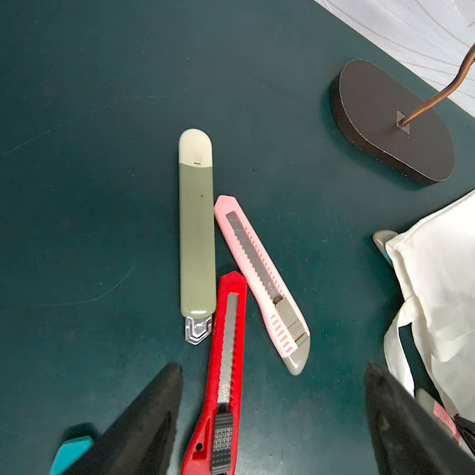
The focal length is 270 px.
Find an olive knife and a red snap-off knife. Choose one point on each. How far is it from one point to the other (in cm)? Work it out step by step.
Olive knife: pixel (197, 238), depth ≈ 21.3 cm
Red snap-off knife: pixel (227, 358), depth ≈ 20.6 cm
Difference in the image plane ≈ 9.0 cm
Depth difference = 21.3 - 20.6 = 0.7 cm
Total distance = √(difference in the image plane² + depth difference²) = √(9.0² + 0.7²) = 9.0 cm
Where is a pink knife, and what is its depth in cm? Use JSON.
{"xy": [260, 271], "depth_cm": 23.4}
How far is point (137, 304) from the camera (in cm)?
19.6
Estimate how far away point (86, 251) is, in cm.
18.9
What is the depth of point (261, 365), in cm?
22.6
